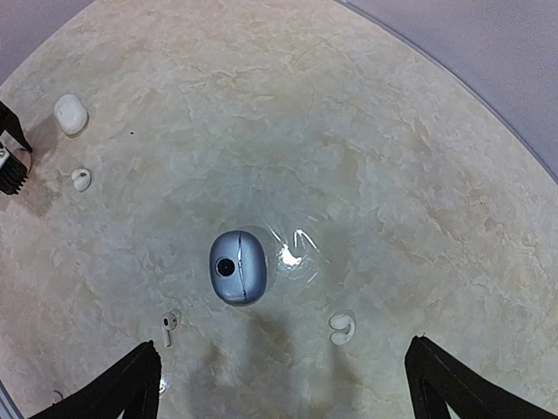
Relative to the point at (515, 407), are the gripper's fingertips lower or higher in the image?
higher
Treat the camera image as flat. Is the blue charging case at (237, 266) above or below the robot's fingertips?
above
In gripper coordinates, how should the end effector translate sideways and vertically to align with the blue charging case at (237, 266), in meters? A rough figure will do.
left: 0.03 meters / down: 0.05 meters
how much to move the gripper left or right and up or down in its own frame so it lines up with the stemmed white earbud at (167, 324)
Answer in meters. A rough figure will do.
left: 0.10 meters / down: 0.11 meters
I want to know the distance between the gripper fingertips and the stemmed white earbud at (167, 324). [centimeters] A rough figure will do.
approximately 19 centimeters
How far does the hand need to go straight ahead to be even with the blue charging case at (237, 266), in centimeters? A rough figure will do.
approximately 13 centimeters
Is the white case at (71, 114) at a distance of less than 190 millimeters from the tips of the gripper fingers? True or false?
false
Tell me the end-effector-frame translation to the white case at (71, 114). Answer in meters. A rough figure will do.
left: 0.26 meters / up: 0.07 meters / forward: 0.25 meters
